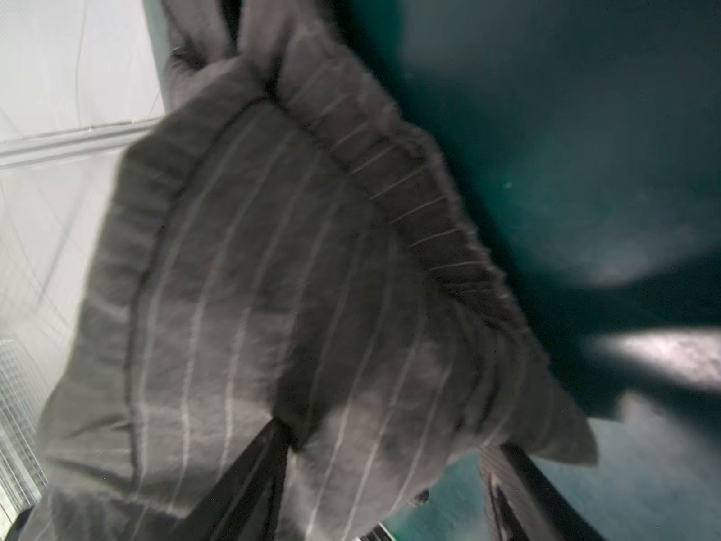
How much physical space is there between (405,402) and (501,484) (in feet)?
0.098

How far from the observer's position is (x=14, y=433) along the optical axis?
491 mm

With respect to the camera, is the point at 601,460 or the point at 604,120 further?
the point at 601,460

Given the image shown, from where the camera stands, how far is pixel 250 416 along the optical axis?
94 mm

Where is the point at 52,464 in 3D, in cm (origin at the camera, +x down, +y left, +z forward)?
(5.6, 9.5, 9.9)

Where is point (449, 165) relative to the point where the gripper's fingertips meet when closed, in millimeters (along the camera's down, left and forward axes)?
(-81, -25, 1)

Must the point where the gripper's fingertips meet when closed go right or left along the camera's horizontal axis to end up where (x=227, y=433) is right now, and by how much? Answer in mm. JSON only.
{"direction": "left", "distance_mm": 44}

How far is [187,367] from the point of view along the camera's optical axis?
0.094 meters

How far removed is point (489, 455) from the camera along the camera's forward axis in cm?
8.4

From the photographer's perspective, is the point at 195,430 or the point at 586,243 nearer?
the point at 586,243

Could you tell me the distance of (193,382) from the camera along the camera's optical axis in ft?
0.311

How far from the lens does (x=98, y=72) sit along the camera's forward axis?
0.484 metres

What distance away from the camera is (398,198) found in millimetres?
100

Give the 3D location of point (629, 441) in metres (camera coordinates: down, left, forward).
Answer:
(0.046, -0.077, 0.084)

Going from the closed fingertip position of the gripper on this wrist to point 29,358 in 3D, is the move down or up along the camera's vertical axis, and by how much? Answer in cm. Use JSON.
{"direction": "down", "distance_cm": 8.6}

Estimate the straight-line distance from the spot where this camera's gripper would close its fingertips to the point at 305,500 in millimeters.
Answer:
27

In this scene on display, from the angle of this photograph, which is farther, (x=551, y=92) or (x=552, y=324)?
(x=552, y=324)

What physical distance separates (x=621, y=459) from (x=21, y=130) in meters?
0.803

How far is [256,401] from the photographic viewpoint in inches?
3.67

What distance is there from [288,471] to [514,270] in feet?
0.298

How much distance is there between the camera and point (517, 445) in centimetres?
7.8

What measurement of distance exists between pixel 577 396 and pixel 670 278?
1.82 inches

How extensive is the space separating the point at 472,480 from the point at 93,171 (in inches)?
30.31

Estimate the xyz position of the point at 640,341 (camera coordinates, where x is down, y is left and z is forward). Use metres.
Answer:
(0.016, -0.069, 0.072)
